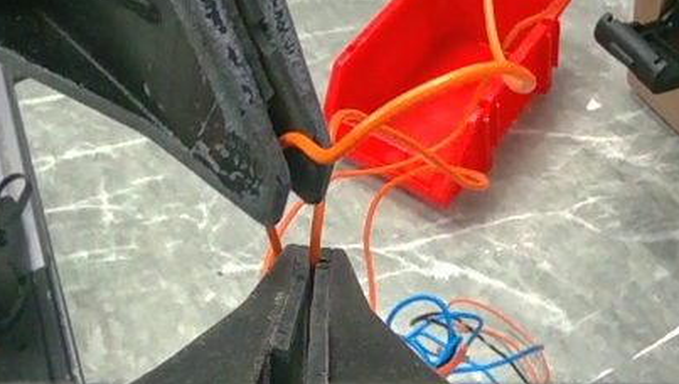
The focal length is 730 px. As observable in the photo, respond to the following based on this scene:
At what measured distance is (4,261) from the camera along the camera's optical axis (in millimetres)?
545

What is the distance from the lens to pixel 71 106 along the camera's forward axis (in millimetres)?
679

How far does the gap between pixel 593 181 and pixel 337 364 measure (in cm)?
48.5

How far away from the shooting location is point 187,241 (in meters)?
0.569

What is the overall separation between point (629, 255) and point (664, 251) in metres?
0.023

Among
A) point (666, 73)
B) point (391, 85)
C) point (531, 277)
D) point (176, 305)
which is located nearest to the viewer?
point (666, 73)

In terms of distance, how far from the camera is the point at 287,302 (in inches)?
4.31

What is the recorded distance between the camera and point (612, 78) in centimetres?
58.1

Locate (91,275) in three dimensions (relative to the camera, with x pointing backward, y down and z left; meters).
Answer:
(-0.568, 0.064, 0.192)

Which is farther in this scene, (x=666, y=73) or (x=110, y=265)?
(x=110, y=265)

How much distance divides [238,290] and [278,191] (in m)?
0.432

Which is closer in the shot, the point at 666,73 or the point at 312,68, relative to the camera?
the point at 666,73

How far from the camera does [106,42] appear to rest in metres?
0.126

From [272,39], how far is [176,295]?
45.8 centimetres

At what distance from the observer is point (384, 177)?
1.857 feet

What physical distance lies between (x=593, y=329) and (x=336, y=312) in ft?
1.338

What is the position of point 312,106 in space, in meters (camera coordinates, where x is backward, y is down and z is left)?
(-0.115, -0.013, 0.004)

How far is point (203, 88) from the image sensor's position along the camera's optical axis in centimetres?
11.2

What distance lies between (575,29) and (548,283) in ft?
0.796

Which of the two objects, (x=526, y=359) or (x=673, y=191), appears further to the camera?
(x=673, y=191)

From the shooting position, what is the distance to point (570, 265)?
49.9cm

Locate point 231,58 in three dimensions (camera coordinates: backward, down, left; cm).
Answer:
(-10.7, -2.0, 1.6)

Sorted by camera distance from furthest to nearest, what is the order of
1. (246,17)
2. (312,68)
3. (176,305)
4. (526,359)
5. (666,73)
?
(312,68), (176,305), (526,359), (666,73), (246,17)
